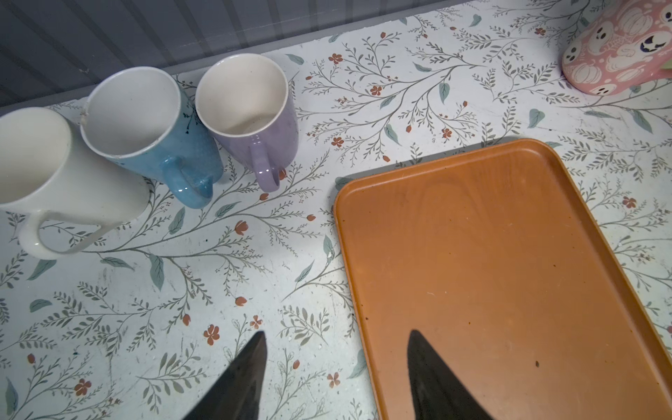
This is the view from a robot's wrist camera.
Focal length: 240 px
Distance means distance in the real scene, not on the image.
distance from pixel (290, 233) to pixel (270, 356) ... 11.7 centimetres
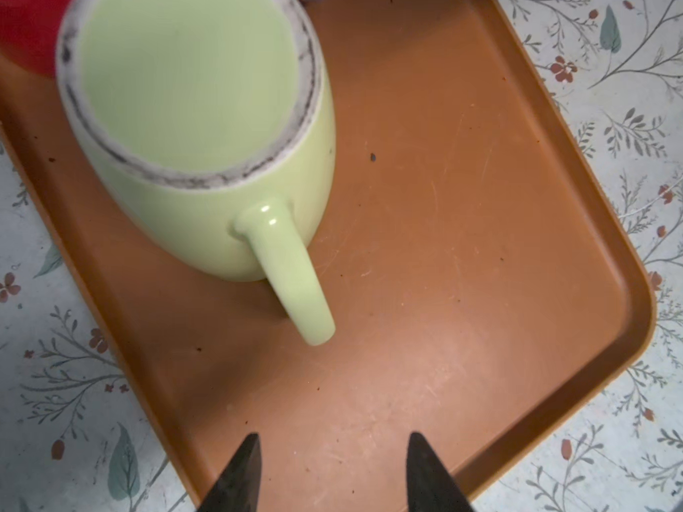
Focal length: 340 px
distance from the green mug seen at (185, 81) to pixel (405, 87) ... 15.5 centimetres
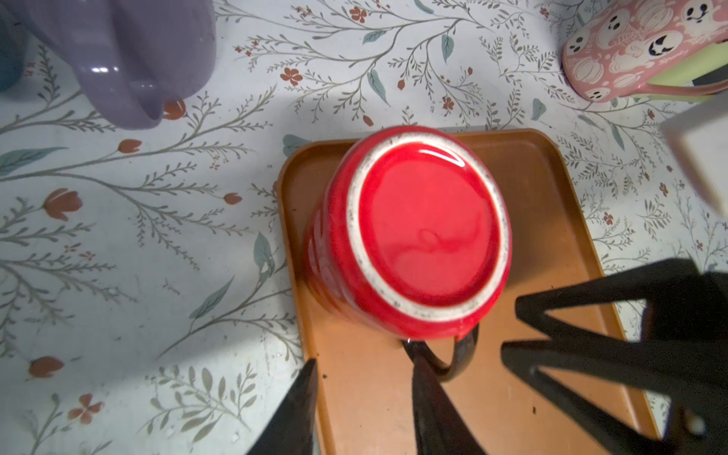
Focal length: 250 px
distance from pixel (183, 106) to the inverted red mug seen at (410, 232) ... 16.6 centimetres
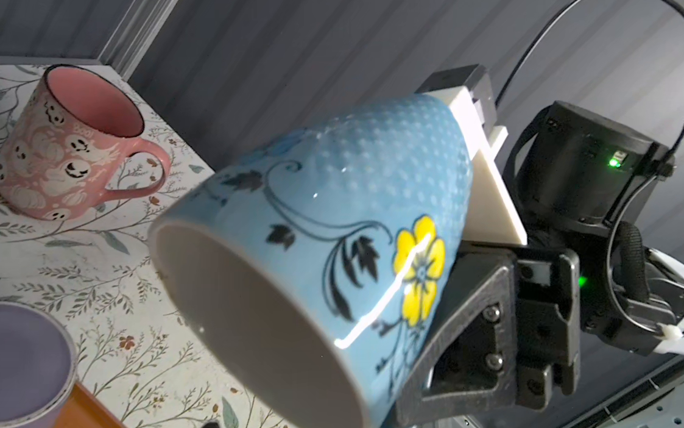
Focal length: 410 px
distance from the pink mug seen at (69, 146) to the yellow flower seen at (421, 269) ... 36.7 centimetres
